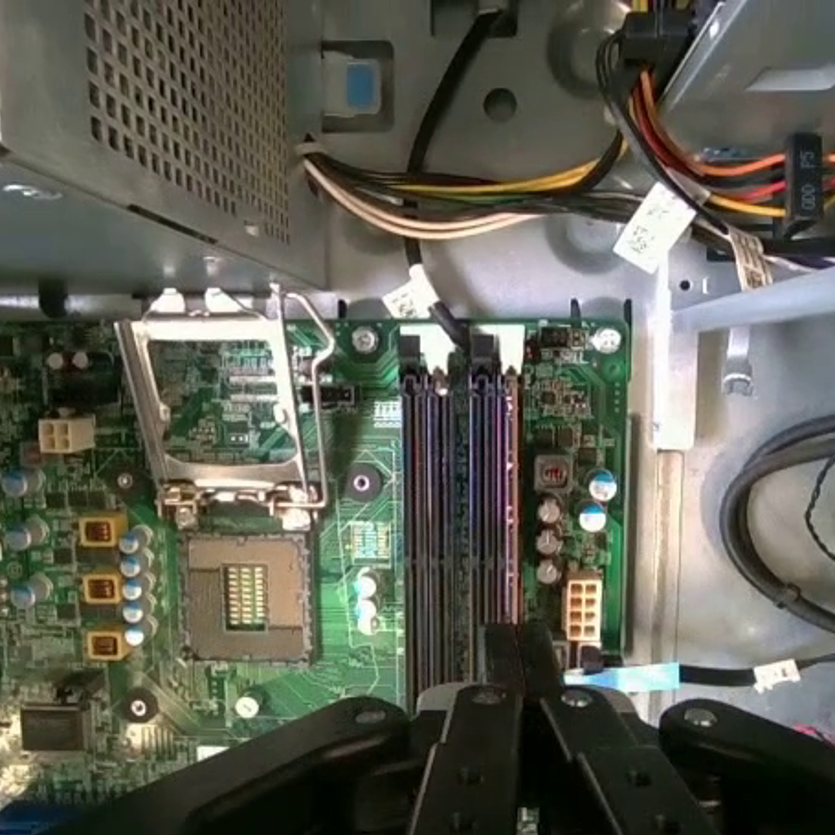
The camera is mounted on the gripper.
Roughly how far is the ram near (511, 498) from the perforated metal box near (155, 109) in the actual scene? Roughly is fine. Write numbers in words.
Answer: one hundred thirty-six millimetres
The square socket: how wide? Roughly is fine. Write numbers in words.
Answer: forty millimetres
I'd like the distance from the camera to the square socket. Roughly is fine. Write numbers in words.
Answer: two hundred twenty-nine millimetres
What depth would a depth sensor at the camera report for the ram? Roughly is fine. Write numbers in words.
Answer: two hundred twelve millimetres
